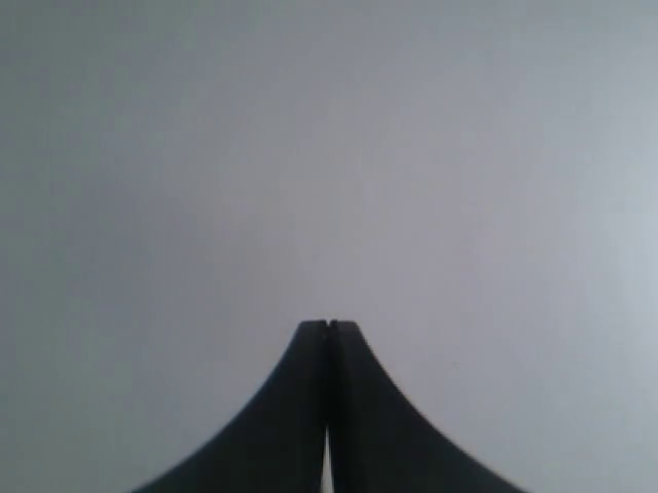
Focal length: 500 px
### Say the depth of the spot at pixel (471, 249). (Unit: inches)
18.8 inches.

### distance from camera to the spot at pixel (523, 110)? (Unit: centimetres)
49.7 centimetres.

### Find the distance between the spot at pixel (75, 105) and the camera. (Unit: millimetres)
472 millimetres.

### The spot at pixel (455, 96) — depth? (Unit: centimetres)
49.5 centimetres.

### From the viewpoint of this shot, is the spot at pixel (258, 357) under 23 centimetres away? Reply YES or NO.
NO.

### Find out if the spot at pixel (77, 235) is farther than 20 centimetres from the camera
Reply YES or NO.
YES.

